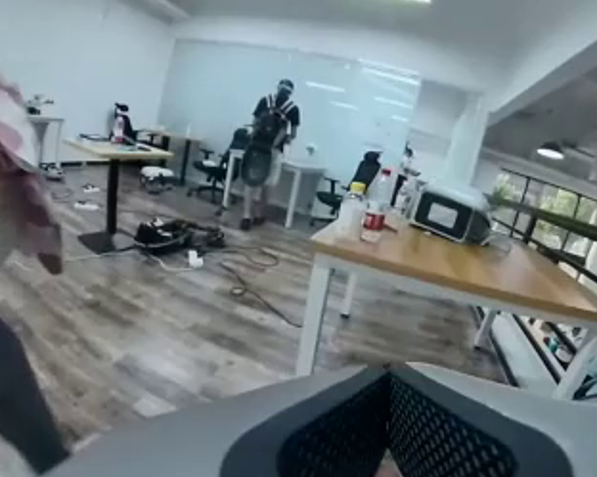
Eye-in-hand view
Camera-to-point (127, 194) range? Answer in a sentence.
The picture puts point (127, 194) at a depth of 3.55 metres.
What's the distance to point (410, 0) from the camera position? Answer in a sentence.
The distance between the lens and point (410, 0) is 3.15 metres.
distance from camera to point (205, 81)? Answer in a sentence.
From the lens, point (205, 81) is about 4.64 metres away.
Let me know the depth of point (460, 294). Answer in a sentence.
The picture puts point (460, 294) at a depth of 0.71 metres.
